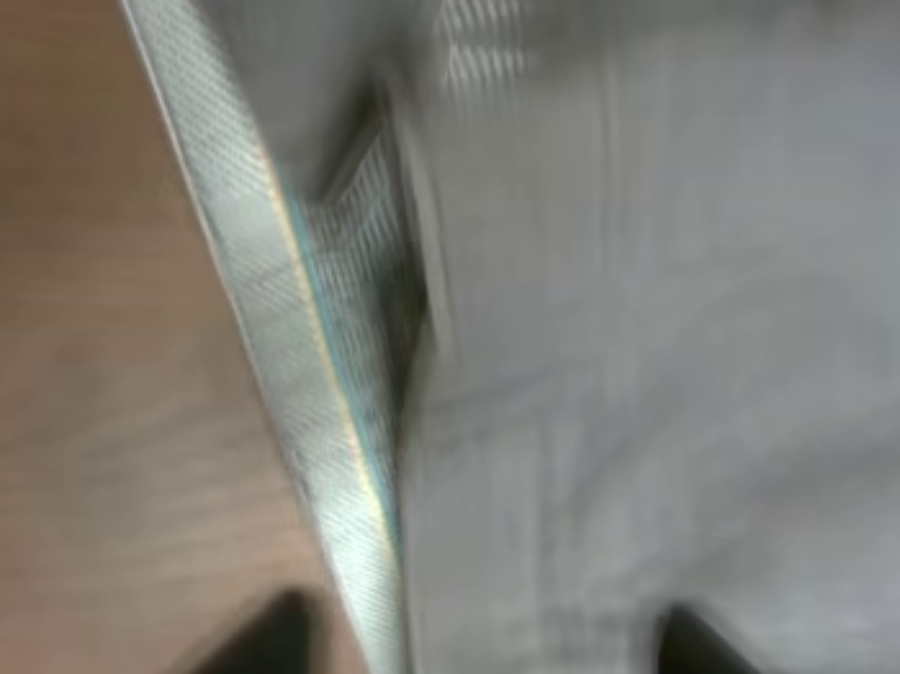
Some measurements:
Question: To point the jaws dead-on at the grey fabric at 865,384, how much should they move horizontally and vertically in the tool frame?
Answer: right: 11.3 centimeters; down: 5.0 centimeters

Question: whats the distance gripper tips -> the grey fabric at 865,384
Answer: 19.2 centimeters

